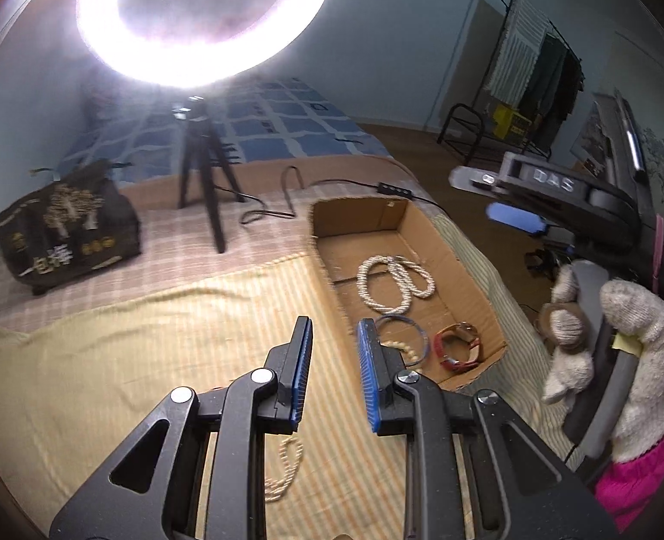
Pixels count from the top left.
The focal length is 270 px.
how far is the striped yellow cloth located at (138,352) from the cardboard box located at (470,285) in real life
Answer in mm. 394 millimeters
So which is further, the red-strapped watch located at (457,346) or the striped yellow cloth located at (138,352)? the red-strapped watch
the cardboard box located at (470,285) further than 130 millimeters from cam yes
